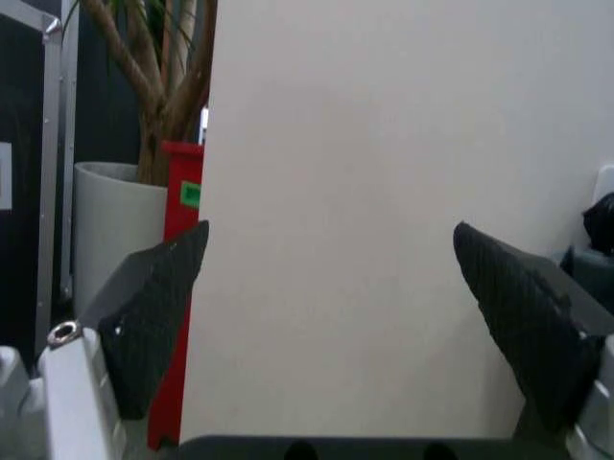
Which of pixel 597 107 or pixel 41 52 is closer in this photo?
pixel 597 107

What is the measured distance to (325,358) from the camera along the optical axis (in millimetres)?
508

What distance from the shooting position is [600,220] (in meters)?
0.391

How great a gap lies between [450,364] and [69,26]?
1.190 m

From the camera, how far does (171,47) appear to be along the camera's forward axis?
0.964 m

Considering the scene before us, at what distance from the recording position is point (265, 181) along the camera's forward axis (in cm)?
51.4

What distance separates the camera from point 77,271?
32.66 inches

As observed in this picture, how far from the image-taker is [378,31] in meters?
0.462

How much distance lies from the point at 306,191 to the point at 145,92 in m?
0.659

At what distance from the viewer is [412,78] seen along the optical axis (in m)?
0.456

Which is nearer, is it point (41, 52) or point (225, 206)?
point (225, 206)

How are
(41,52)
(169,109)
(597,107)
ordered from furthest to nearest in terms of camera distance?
1. (169,109)
2. (41,52)
3. (597,107)

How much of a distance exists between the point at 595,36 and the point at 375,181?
1.018 feet

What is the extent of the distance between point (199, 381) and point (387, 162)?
1.430 ft

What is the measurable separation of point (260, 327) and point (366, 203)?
23.6 cm

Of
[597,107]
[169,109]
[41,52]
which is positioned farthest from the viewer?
[169,109]

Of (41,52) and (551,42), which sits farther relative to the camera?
(41,52)

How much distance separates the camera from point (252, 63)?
508mm

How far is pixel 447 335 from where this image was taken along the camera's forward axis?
464 mm

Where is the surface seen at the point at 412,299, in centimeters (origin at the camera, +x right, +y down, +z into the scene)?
(16.4, 7.6, 47.3)

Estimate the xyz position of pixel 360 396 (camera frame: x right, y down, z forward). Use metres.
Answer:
(0.089, 0.197, 0.499)

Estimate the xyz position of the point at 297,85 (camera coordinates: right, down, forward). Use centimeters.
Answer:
(-1.1, -17.6, 49.4)
